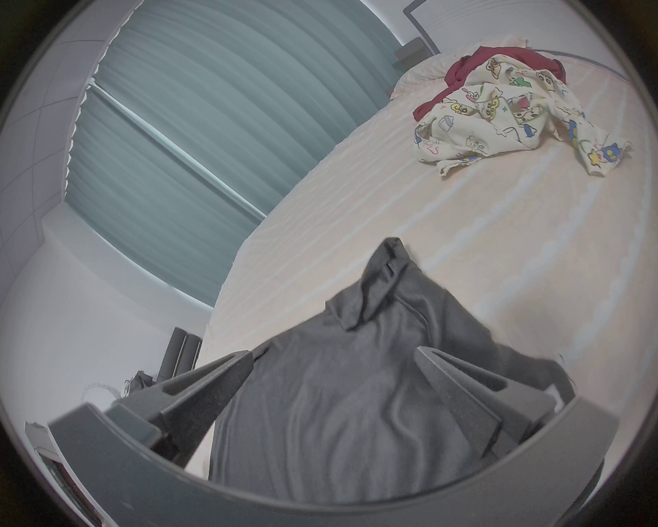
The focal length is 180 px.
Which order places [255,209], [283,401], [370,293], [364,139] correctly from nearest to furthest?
[370,293], [283,401], [364,139], [255,209]

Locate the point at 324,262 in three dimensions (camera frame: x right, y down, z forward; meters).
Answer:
(-0.008, -0.003, 0.346)

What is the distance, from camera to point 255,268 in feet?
2.22

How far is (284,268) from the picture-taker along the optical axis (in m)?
0.47

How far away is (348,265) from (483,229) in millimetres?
198

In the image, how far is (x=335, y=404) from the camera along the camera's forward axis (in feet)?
0.54

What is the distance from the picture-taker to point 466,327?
0.396 ft

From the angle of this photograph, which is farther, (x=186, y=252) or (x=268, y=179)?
(x=186, y=252)

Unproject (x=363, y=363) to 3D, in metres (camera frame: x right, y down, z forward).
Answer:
(0.037, 0.107, 0.172)

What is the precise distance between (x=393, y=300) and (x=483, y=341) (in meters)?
0.10

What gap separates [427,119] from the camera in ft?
0.76

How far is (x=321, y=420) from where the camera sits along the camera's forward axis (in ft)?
0.54

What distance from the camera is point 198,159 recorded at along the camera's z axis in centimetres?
107.8

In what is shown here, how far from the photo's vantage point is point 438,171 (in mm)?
227

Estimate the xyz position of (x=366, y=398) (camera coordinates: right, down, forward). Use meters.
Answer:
(0.038, 0.134, 0.148)

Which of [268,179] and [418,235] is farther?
[268,179]

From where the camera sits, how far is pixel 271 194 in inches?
54.39

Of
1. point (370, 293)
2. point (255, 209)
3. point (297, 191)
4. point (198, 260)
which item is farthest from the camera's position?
point (198, 260)

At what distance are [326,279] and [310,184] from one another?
2.137ft

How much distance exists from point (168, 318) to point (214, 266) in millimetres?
871

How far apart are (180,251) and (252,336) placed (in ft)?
6.07

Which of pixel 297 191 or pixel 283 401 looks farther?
pixel 297 191

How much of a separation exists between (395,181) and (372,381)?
340mm
